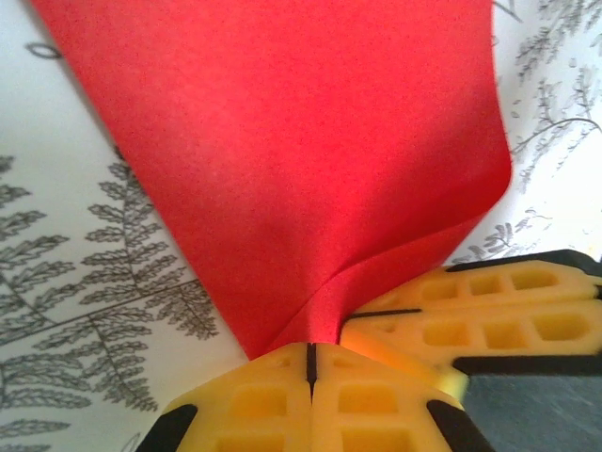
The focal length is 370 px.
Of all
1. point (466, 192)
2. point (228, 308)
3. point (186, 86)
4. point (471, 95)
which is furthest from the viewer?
point (466, 192)

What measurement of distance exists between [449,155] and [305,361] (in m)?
0.07

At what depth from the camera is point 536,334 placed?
0.08 m

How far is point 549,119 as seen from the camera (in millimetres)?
141

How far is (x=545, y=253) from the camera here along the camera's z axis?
4.20 inches

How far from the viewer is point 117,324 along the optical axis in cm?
6.4

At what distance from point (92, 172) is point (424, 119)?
76 millimetres

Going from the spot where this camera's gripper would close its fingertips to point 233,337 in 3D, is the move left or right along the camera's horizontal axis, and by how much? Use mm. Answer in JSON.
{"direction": "left", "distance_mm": 18}

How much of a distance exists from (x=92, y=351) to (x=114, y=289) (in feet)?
0.04

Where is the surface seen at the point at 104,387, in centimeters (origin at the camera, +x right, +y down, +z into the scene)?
(-3.7, 3.0, 6.7)

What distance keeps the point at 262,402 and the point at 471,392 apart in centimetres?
4.2

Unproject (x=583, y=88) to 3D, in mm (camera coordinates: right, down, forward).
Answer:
(115, -57, 149)

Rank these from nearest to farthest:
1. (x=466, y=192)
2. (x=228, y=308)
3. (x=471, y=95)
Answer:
(x=228, y=308)
(x=471, y=95)
(x=466, y=192)

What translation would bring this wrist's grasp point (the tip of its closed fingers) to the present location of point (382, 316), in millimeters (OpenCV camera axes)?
(20, -10, 7)

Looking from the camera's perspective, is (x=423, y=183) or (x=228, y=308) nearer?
(x=228, y=308)

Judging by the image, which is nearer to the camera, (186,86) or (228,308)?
(186,86)

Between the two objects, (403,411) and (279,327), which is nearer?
(403,411)

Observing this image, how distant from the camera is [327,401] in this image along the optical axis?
6.4 cm

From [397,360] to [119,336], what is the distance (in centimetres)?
6.0

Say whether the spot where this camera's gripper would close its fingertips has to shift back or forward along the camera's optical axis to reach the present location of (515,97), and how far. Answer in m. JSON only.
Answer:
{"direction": "forward", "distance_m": 0.024}

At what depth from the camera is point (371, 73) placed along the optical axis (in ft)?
0.25

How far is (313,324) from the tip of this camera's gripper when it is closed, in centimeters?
0.9

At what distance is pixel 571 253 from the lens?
103 mm

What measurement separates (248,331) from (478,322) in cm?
5.4

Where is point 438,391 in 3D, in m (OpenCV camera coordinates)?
(0.025, 0.030, 0.066)

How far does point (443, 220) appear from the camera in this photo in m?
0.12

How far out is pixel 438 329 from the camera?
9.1 cm
